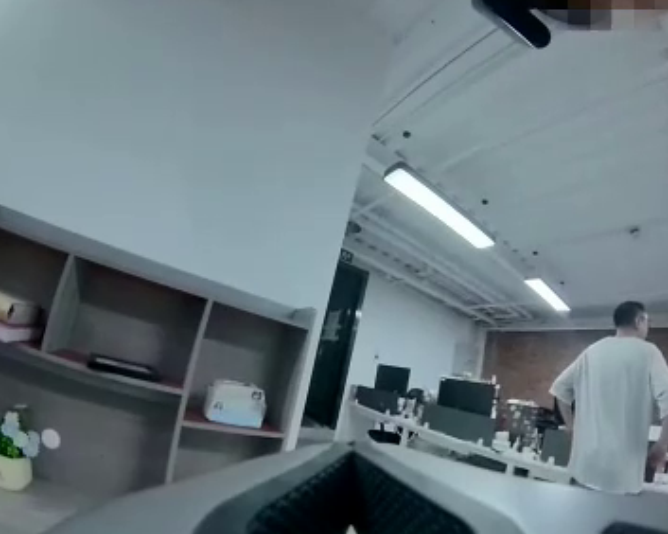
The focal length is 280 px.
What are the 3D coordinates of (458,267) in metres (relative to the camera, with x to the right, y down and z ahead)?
(1.804, -0.015, 3.925)

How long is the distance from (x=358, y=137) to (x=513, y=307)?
182.31 inches

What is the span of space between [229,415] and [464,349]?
536.2 centimetres

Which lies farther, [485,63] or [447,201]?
[447,201]

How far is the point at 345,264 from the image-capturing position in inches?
171.11

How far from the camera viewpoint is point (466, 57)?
134.6 cm

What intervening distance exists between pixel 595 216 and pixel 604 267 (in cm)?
125.9

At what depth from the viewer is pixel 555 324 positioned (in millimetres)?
4252

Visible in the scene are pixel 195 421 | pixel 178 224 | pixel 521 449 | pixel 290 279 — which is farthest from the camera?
pixel 521 449

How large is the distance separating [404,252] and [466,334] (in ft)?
8.141

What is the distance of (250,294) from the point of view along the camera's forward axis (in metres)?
0.757

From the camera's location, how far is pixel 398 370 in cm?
341.0

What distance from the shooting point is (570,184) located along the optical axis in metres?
1.966

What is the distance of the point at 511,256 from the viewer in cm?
329.9

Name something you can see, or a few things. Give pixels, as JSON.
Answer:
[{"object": "white shirt", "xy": [617, 402]}]

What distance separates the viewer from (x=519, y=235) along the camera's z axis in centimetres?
292.8

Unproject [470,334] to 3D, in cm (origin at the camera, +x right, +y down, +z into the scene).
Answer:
(269.7, 128.4, 516.1)

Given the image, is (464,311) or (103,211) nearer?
(103,211)
